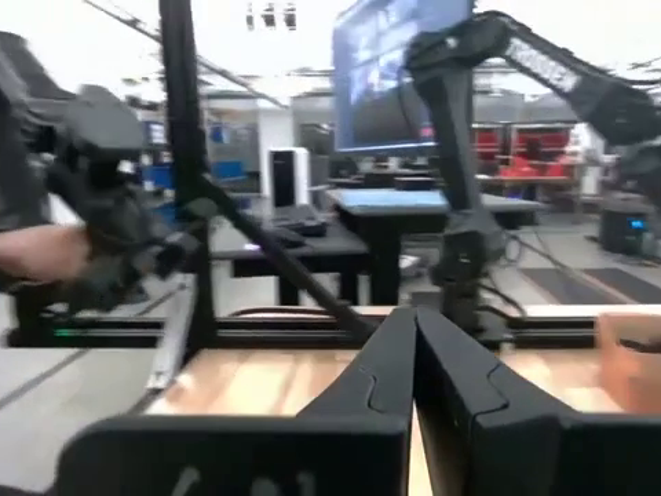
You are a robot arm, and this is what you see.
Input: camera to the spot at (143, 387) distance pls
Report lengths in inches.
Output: Approx. 22.4 inches
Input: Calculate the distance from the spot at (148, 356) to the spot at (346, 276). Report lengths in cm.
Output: Approx. 53.5 centimeters
